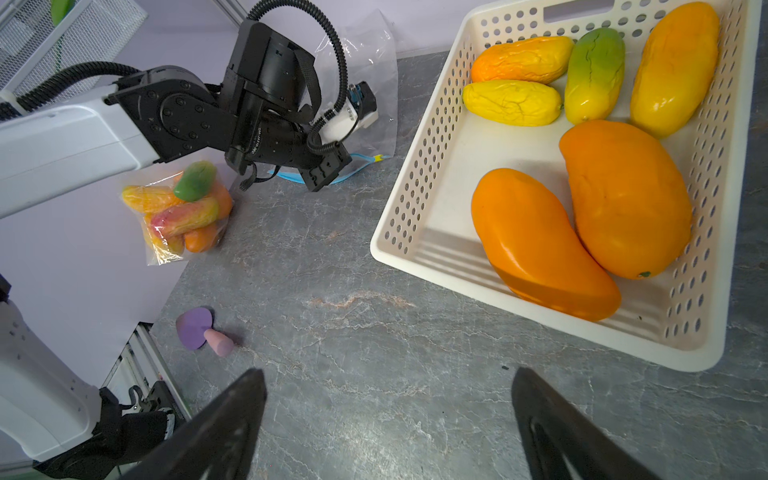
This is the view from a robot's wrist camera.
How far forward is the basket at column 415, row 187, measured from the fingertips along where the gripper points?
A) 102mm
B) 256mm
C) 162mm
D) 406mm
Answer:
B
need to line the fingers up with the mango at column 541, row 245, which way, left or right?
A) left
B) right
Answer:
B
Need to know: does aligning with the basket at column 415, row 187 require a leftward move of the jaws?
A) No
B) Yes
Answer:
A
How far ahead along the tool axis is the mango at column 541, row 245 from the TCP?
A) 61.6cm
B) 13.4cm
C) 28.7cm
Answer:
B
